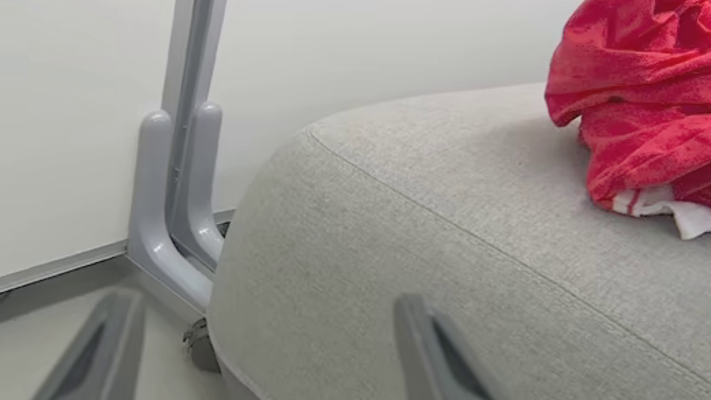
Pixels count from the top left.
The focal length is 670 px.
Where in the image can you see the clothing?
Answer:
column 700, row 93
